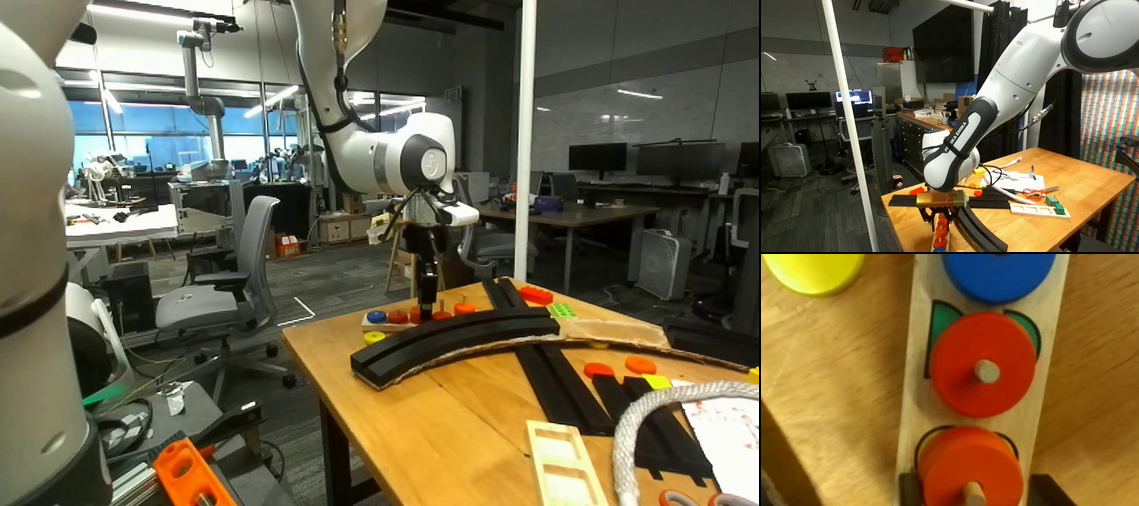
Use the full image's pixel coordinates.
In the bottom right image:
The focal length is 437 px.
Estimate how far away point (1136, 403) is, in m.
0.18
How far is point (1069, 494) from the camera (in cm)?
19.4
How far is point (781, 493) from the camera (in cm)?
19.3
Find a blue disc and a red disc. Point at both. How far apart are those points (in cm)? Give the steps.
Blue disc: at (984, 275), depth ≈ 14.5 cm
Red disc: at (962, 377), depth ≈ 15.4 cm
Difference across the image ≈ 3.3 cm
Depth difference = 15.4 − 14.5 = 0.9 cm
Distance = √(difference across the image² + depth difference²) = √(3.3² + 0.9²) = 3.4 cm
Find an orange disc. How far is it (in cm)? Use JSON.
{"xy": [958, 477], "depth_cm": 15.6}
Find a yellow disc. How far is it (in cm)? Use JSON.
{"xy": [813, 266], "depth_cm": 15.6}
